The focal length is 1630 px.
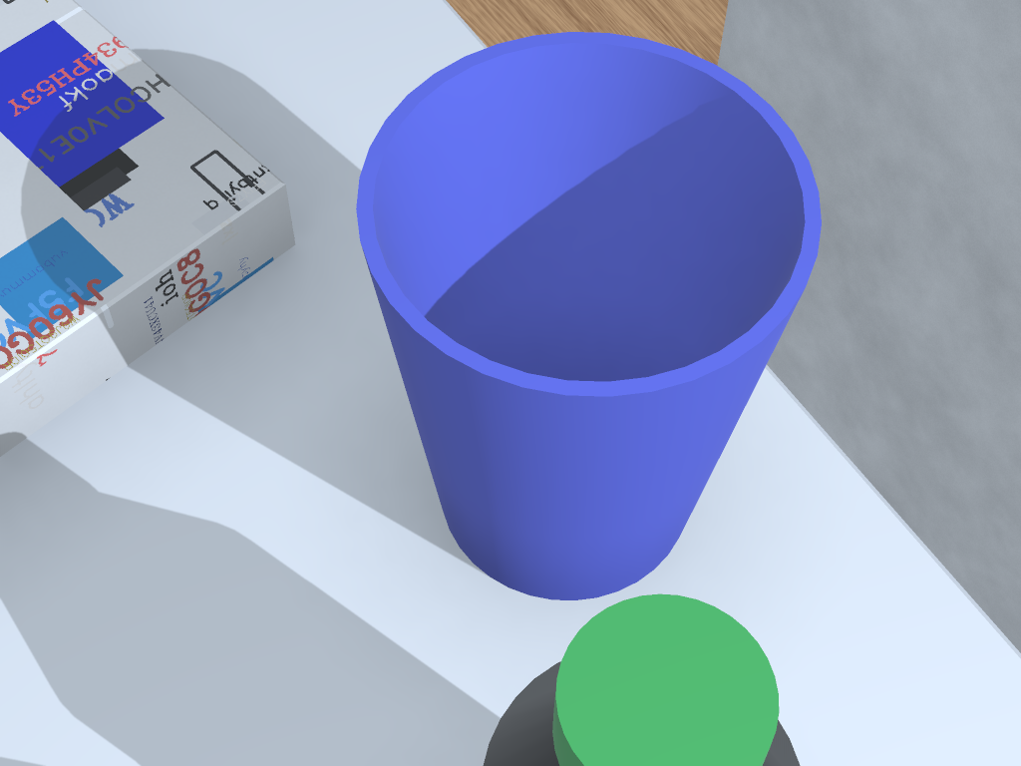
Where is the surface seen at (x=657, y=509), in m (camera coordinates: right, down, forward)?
(0.030, 0.026, 0.332)

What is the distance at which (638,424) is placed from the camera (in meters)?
0.287

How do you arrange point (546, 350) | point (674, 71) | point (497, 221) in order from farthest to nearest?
point (546, 350) → point (497, 221) → point (674, 71)

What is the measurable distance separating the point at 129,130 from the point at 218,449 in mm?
86

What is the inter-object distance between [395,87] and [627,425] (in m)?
0.199

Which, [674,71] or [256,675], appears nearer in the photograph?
[674,71]

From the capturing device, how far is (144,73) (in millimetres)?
422

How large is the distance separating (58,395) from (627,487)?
15.3cm

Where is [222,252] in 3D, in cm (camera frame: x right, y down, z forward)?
(-7.1, -3.2, 40.3)

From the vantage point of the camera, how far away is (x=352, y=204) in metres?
0.433

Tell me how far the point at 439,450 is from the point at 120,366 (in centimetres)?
11.1

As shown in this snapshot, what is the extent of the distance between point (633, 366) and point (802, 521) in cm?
5.4

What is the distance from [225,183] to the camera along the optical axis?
0.403 m

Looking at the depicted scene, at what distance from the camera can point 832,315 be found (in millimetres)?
1051

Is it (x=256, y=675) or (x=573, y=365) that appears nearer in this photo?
(x=256, y=675)

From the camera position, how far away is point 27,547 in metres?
0.377

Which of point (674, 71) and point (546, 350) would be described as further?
point (546, 350)

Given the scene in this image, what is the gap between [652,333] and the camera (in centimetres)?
37.4

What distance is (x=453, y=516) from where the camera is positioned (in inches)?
14.19

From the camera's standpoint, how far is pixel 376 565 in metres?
0.376

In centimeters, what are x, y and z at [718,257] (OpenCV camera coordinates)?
(4.3, -2.6, 34.0)

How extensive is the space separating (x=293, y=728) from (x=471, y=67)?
14.7 cm

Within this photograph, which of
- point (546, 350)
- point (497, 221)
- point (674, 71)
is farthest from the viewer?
point (546, 350)
